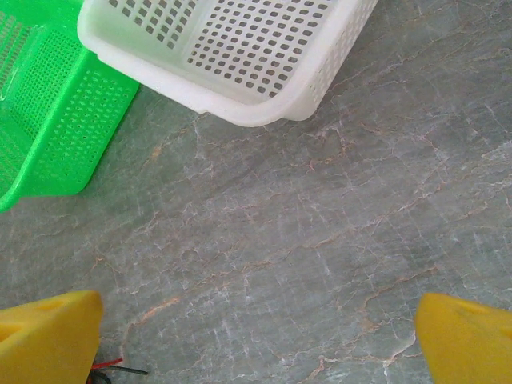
- For the green basket at (65, 102), what's the left/right correction for the gripper?
- Probably 19.4 centimetres to the left.
- Could you work out how far sideways the hand has to go to line up with the white basket at (254, 63)?
- Probably 0.5 centimetres to the left.
- Robot, how far up or down in your own frame do you need to shift to line up with the white basket at (254, 63)?
- It's 4.9 centimetres up.
